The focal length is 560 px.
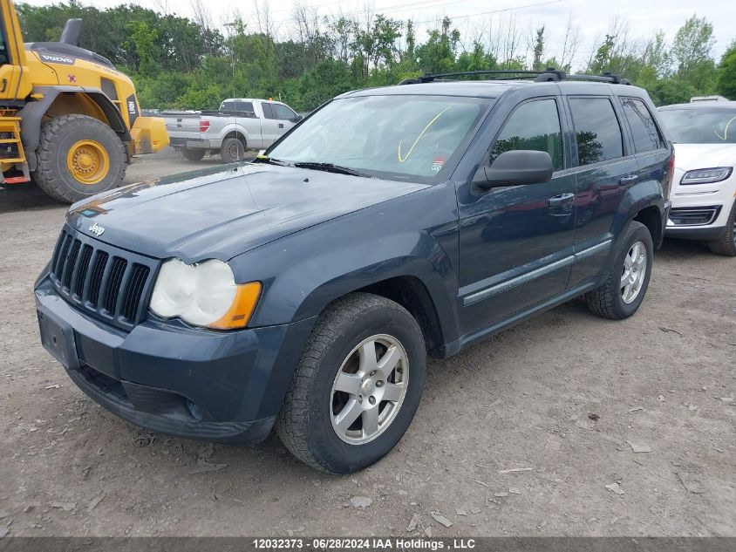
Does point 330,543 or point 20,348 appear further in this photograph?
point 20,348

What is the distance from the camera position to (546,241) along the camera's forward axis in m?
3.41

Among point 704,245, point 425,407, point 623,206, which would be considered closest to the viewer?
point 425,407

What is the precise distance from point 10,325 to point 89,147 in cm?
538

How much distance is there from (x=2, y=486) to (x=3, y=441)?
0.38m

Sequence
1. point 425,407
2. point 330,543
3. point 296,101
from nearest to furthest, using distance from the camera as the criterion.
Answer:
point 330,543 < point 425,407 < point 296,101

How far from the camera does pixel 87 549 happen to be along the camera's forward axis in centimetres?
214

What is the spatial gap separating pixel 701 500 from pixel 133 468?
8.52 ft

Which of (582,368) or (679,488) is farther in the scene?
(582,368)

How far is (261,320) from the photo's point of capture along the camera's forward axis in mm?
2119

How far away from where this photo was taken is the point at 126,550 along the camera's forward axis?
215 centimetres

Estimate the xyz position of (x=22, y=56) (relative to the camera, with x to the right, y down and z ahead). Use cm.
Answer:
(-472, -300, 758)

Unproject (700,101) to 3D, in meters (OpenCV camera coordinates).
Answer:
(5.22, -2.74, 8.71)

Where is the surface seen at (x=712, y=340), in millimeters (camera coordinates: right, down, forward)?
(2592, 486, 4181)

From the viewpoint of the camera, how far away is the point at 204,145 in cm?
1423

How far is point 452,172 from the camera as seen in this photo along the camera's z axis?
2908mm

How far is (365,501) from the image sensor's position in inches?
96.2

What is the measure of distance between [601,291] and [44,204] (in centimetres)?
872

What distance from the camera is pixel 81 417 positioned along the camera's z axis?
9.84 feet

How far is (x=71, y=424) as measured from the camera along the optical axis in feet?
9.64

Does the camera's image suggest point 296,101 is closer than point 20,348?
No

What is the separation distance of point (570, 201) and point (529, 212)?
1.58 feet

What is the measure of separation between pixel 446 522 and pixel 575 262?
6.80 feet
